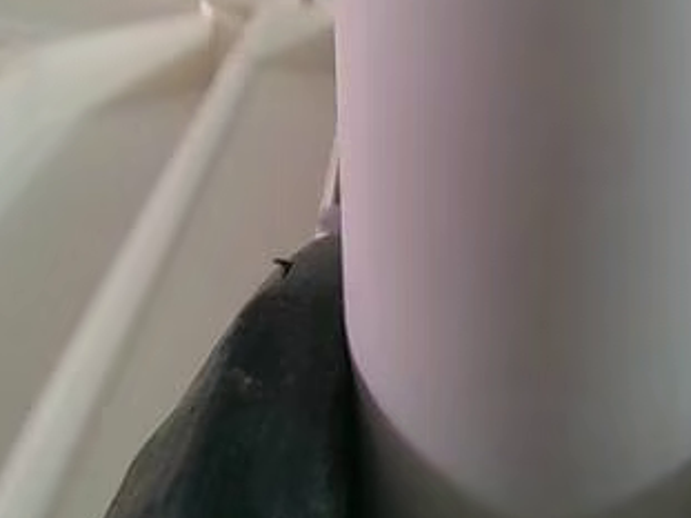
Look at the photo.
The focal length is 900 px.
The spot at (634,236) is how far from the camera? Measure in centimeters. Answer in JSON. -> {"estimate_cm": 5.7}
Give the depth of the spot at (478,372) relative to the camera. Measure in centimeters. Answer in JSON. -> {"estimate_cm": 6.1}
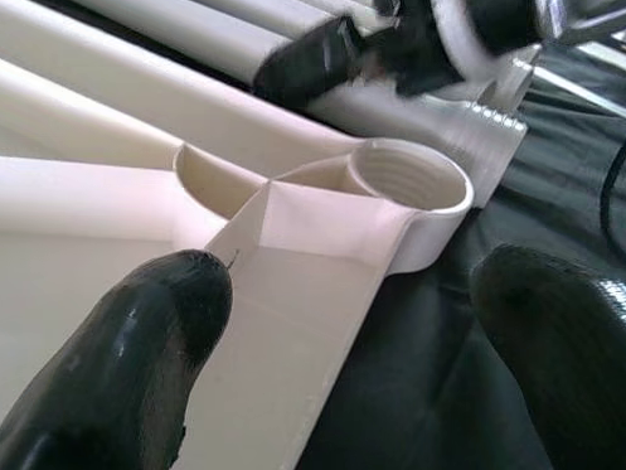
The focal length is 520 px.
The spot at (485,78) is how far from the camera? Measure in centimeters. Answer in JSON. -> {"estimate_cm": 23.4}
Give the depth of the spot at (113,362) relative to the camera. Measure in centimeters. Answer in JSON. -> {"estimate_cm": 6.1}
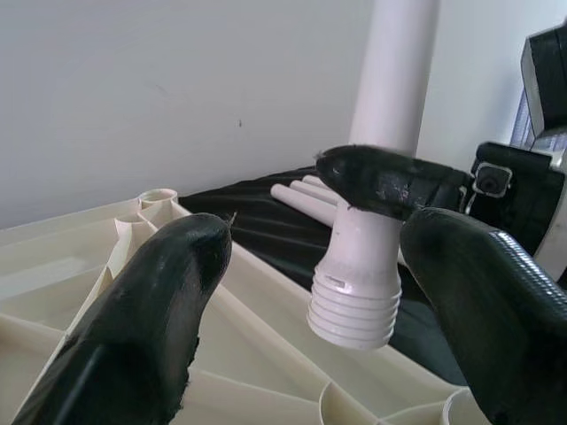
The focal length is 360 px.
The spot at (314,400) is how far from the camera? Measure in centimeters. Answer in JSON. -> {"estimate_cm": 22.5}
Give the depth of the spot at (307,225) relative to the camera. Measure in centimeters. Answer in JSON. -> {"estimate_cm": 53.9}
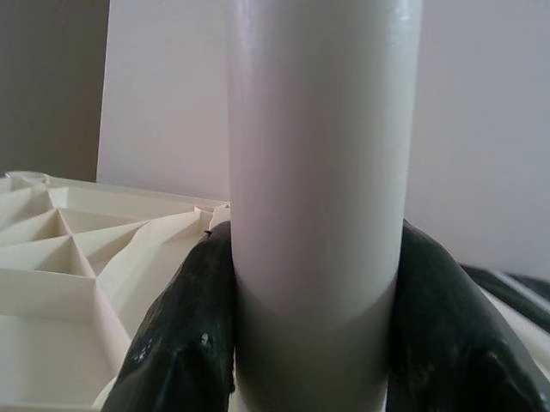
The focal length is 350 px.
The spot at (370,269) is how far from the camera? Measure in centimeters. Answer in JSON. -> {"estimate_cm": 6.1}
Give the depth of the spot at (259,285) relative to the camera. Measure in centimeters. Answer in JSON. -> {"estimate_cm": 6.3}
